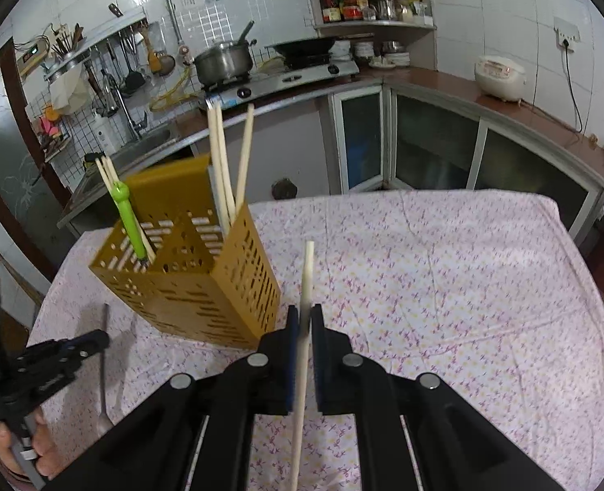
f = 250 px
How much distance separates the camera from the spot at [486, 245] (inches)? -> 10 inches
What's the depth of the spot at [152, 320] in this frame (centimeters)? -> 24 centimeters
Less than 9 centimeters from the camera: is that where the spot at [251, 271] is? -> No
